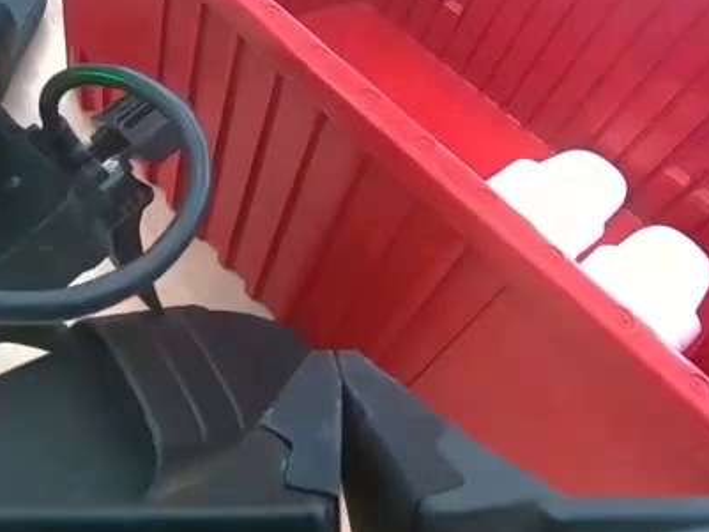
Prompt: Please report how much more distance separates the camera from the spot at pixel (18,30) than from the spot at pixel (370,262).
1: 0.304m
2: 0.139m
Response: 2

Prompt: what depth is the spot at pixel (593,329) at
1: 0.221m
2: 0.127m
Response: 1

Prompt: For this image, determine the depth of the spot at pixel (6,96).
1: 0.242m
2: 0.134m
3: 0.437m
Response: 3

Prompt: Estimate the distance from the camera to the spot at pixel (428,391).
1: 0.217m
2: 0.144m
3: 0.326m
Response: 3

Prompt: At what distance from the camera does the spot at pixel (538,25) appear?
1: 0.079m
2: 0.156m
3: 0.607m
4: 0.308m
Response: 3

Prompt: Is the spot at pixel (554,405) less than 0.4m out from the lens?
1: No
2: Yes
Response: 2

